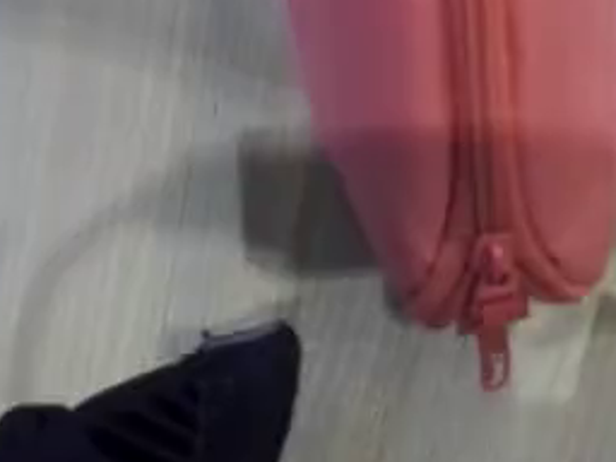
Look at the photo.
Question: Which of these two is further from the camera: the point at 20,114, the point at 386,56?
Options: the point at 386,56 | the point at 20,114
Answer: the point at 20,114

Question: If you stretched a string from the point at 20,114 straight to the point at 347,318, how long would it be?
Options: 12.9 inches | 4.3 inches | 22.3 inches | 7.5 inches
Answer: 4.3 inches

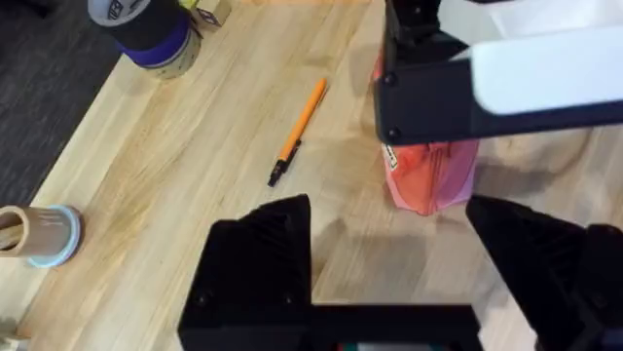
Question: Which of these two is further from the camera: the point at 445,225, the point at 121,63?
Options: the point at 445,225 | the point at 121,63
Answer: the point at 121,63

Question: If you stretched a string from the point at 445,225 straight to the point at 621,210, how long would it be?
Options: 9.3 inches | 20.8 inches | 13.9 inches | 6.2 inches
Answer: 6.2 inches

